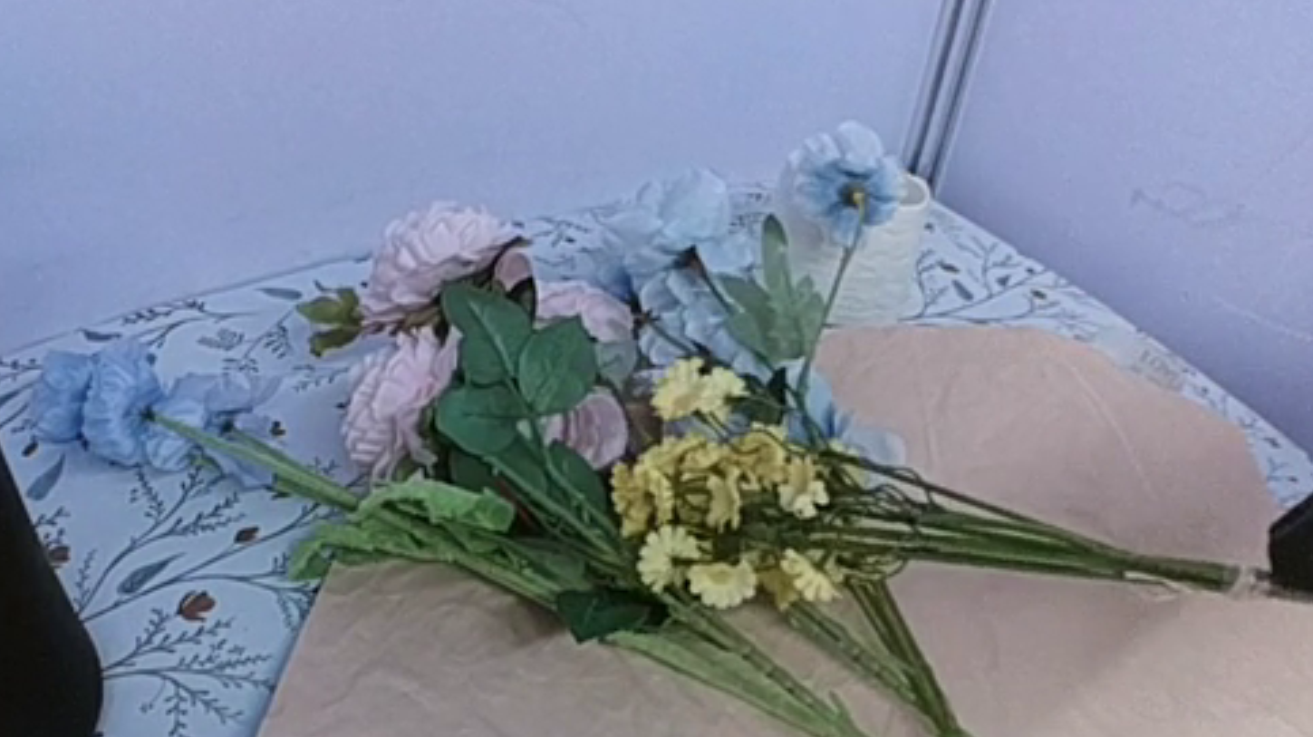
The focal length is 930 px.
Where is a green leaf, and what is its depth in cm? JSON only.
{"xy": [555, 365], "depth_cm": 35.9}
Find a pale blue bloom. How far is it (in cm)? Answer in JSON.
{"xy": [841, 167], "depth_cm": 43.1}
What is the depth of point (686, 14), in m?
0.57
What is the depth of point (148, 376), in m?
0.36
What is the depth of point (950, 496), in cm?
41.7
